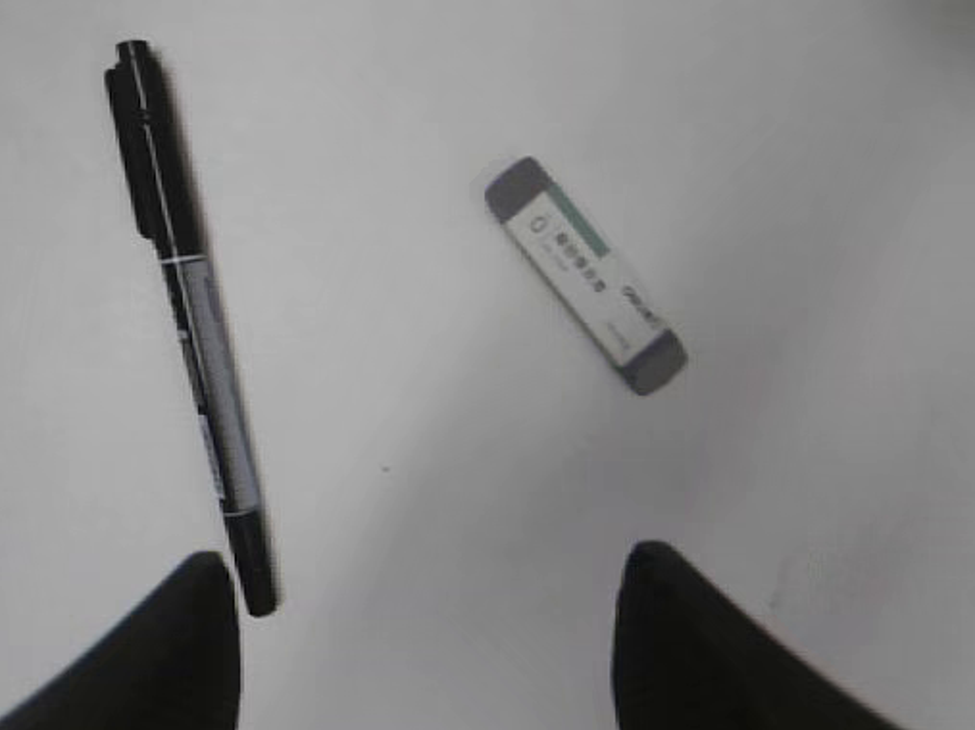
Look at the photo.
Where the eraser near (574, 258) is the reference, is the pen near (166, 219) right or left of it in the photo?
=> Left.
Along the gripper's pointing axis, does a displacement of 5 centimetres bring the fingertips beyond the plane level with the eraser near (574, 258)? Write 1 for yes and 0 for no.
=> 0
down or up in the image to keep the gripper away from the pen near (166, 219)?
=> Down.
